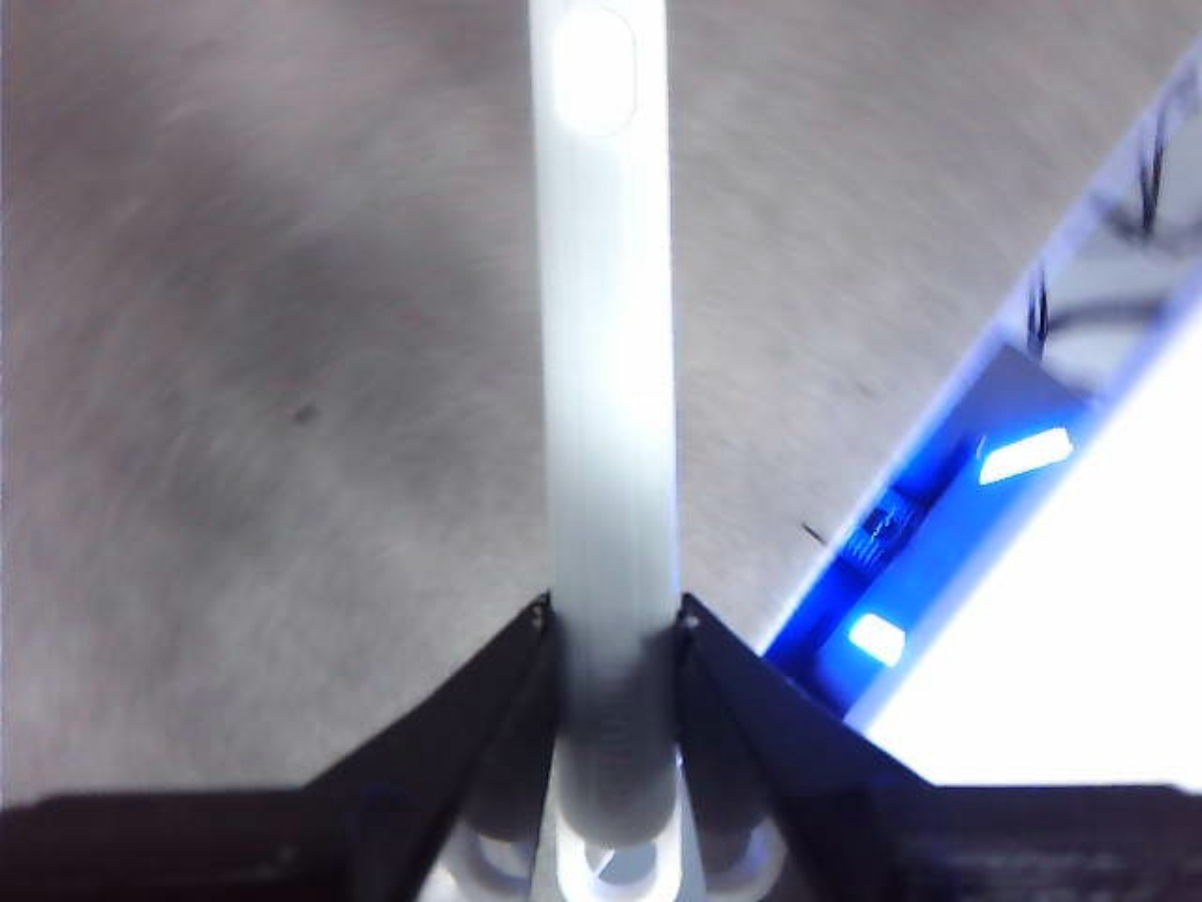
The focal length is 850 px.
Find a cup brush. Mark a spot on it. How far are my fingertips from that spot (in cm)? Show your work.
Where the fingertips would meet: at (614, 624), depth ~ 13.3 cm
Cup brush: at (603, 339), depth ~ 11.3 cm
Ahead = object depth - fingertip depth = 11.3 - 13.3 = -2.0 cm
Right of the fingertips ~ -0.1 cm
Down from the fingertips ~ -4.2 cm
Straight-line distance = sqrt(ahead**2 + right**2 + down**2) = sqrt((-2.0)**2 + (-0.1)**2 + (-4.2)**2) = 4.7 cm
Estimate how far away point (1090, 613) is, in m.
0.262
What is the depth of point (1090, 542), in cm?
26.3
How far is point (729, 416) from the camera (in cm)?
26.4
